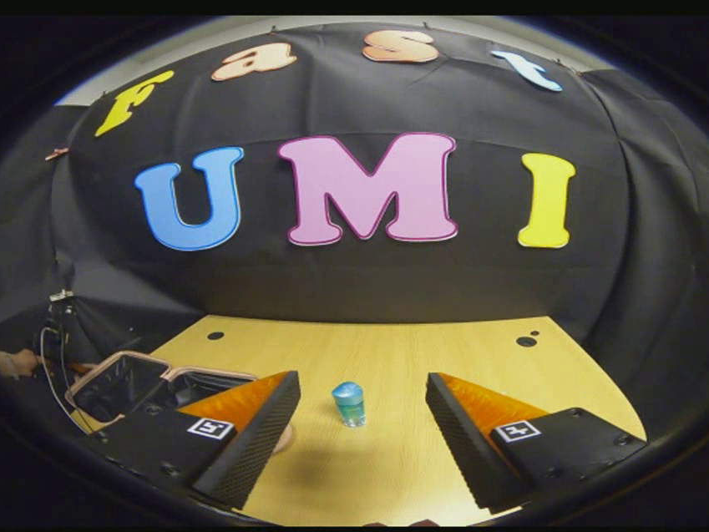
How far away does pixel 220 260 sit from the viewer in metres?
0.628

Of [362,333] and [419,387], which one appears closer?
[419,387]

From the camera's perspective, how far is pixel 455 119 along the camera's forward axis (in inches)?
16.71

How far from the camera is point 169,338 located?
64.1 centimetres

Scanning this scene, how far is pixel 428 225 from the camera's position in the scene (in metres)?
0.543

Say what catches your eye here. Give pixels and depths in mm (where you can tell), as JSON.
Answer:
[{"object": "open suitcase", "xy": [118, 375]}, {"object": "blue-green skin care tube", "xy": [349, 403], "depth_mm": 307}, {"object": "table", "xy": [392, 463], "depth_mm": 260}]

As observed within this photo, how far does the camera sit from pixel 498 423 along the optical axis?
0.228 feet

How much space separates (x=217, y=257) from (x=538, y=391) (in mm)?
878

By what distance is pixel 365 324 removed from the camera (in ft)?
2.305

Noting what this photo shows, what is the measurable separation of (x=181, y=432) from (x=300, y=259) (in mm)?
570

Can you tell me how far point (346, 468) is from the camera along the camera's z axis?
0.838 feet

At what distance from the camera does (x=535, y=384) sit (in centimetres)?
37.3

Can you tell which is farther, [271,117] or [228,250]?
[228,250]

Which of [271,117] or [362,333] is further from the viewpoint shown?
[362,333]

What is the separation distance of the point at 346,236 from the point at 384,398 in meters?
0.401

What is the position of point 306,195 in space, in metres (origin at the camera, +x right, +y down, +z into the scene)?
(-0.107, -0.178, 0.535)

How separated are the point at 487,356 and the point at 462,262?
0.884 ft

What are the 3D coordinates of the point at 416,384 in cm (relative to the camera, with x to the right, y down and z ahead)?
(12.6, 27.0, 45.0)
